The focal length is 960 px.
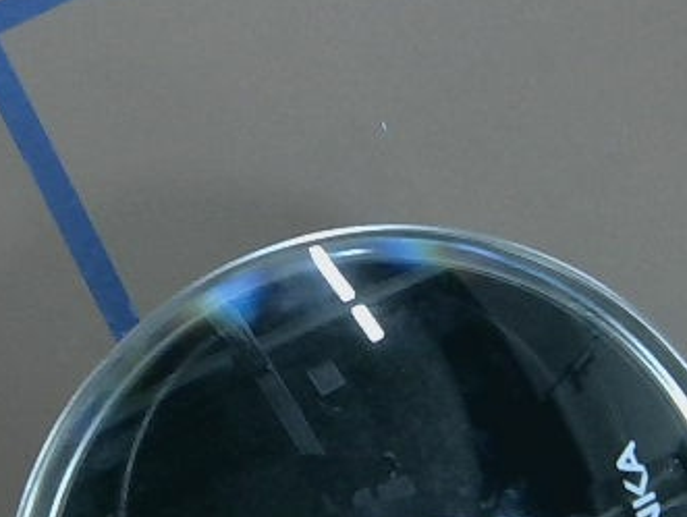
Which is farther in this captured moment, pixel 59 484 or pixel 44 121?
pixel 44 121

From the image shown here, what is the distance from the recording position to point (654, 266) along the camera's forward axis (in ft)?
1.056

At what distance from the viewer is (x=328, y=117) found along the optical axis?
0.313 meters

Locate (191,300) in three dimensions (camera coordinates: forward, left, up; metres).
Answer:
(0.251, 0.040, -0.011)

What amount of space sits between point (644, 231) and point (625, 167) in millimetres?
22

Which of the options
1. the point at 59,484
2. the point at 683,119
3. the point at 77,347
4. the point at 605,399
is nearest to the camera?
the point at 59,484

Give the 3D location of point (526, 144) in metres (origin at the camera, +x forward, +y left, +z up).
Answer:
(0.319, -0.060, 0.038)

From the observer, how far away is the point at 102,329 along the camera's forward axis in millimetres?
303

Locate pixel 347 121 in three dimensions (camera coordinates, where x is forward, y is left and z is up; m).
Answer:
(0.313, -0.001, 0.045)

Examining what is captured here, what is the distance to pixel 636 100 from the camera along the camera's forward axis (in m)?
0.323

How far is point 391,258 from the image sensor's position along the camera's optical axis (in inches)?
10.17

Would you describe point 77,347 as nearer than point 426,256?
No

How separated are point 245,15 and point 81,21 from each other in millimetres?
53

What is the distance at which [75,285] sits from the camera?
30.2 cm

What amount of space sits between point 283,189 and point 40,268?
3.19 inches

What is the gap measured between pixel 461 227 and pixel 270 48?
85mm

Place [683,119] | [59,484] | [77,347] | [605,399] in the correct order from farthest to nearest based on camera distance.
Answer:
[683,119], [77,347], [605,399], [59,484]

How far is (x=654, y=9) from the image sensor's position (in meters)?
0.325

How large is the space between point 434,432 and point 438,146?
9.5 centimetres

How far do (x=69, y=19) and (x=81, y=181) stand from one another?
0.052 metres

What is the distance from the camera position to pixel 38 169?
0.992ft

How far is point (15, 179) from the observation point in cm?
30.2

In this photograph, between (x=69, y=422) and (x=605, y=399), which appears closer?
(x=69, y=422)
